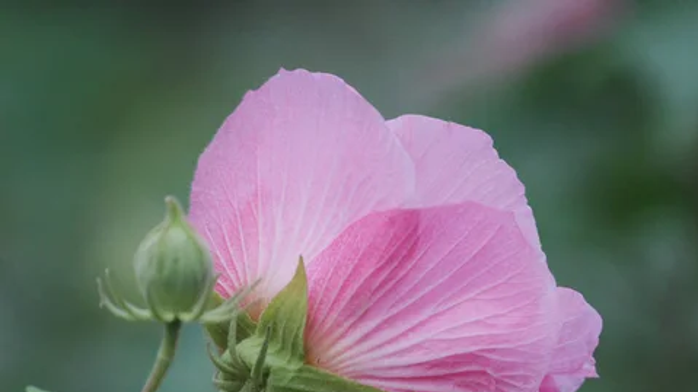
1. What gripper opening do I need for the pink petal at (437, 311)? Give it in cm.
5.1 centimeters.
2. What's the distance to the pink petal at (437, 311) from the camera position? Give it in cm.
45.9 centimeters.
3. Quick one: depth of the flower calyx at (289, 375)? Give it in cm.
45.9 centimeters.
